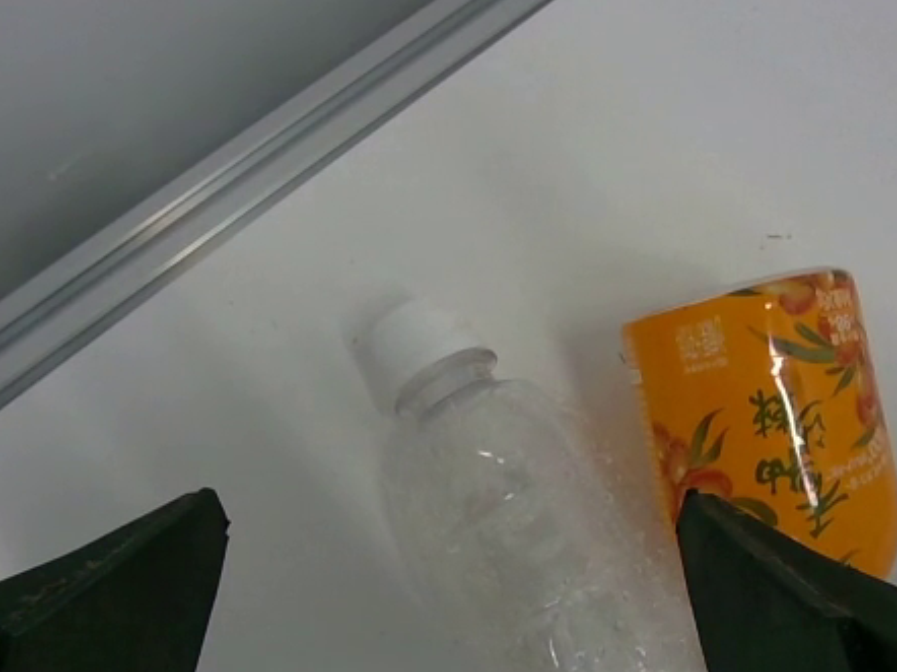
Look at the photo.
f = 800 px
Where should a robot be, right or left of the orange bottle at (782, 435), to push it away from the side edge of the picture it's nearest? -> Right.
An arm moving in from the image's right side grabs the first object it reaches horizontally. Which is it, the white cap at (415, 346) or the orange bottle at (782, 435)? -> The orange bottle.
